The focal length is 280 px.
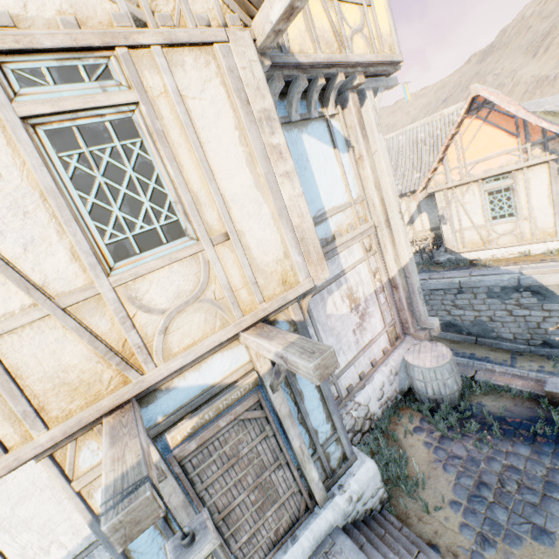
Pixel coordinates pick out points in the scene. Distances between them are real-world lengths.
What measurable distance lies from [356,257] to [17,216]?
5.32 meters

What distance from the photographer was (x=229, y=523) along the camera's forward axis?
334 centimetres

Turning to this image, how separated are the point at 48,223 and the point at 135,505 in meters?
2.13

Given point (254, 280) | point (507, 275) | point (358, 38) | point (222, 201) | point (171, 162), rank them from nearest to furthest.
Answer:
point (171, 162) → point (222, 201) → point (254, 280) → point (358, 38) → point (507, 275)

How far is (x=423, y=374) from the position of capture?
226 inches

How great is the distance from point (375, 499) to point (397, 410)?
2.06 meters

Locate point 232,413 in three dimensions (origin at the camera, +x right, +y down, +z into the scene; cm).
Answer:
(-55, 158, 329)

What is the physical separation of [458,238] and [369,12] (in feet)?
31.6

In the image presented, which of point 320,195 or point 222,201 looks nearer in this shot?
point 222,201

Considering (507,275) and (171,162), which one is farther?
(507,275)

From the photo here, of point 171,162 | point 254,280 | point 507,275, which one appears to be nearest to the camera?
point 171,162

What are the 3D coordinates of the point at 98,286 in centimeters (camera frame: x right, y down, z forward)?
(-157, 6, 242)

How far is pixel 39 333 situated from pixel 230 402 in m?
1.97

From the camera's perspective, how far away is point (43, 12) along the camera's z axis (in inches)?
93.0

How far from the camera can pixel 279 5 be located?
2.90 metres

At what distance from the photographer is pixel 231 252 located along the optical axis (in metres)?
3.09

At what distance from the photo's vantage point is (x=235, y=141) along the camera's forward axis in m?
3.07

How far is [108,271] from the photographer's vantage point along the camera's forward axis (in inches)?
98.0

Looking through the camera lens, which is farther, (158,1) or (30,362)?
(158,1)

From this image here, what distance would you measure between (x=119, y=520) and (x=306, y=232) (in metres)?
3.09

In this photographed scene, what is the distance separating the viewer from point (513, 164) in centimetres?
990

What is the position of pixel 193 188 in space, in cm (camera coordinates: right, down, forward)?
(-88, -93, 285)

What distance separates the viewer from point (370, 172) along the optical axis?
5977 millimetres
